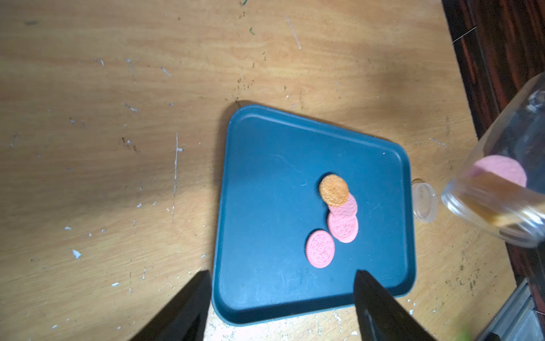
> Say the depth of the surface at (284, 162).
245 millimetres
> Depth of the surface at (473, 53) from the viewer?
473 millimetres
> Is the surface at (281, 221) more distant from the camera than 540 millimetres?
No
